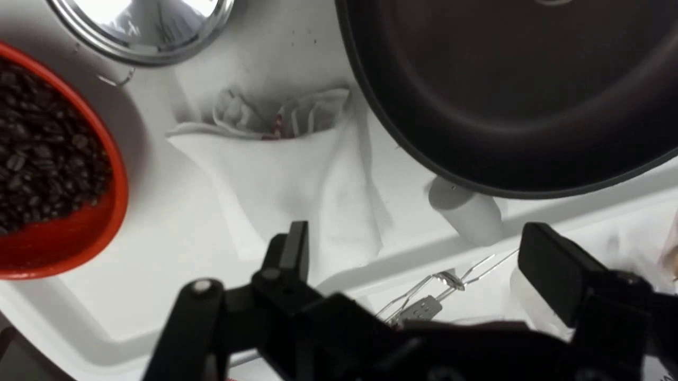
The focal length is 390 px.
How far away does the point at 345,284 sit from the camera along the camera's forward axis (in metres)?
0.357

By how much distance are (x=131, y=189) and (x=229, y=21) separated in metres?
0.148

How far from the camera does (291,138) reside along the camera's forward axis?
29.9 cm

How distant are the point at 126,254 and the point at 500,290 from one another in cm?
36.4

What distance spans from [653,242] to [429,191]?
0.263m

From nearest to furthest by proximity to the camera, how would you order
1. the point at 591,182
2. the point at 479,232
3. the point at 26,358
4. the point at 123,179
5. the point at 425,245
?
the point at 123,179, the point at 591,182, the point at 479,232, the point at 425,245, the point at 26,358

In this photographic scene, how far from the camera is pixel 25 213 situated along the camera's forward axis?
0.271m

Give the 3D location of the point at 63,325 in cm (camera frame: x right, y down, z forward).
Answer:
(-24.2, 11.7, 34.1)

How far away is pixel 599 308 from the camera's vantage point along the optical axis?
0.092 m

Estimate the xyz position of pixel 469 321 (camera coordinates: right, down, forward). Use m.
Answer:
(0.143, 0.144, 0.431)

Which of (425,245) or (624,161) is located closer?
(624,161)

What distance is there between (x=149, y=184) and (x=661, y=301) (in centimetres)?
30.8

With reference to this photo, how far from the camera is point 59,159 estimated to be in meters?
0.256

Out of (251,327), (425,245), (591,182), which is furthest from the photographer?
(425,245)

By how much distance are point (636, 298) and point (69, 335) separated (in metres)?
0.410

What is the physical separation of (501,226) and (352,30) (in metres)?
0.201

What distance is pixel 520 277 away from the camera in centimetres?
39.1

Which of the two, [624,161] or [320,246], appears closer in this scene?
[624,161]

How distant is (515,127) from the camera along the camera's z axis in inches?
11.98

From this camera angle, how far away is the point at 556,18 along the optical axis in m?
0.273

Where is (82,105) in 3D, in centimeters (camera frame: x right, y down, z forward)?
(-14.8, -5.0, 22.4)

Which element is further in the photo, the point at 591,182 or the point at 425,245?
the point at 425,245

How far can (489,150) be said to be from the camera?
29.4cm
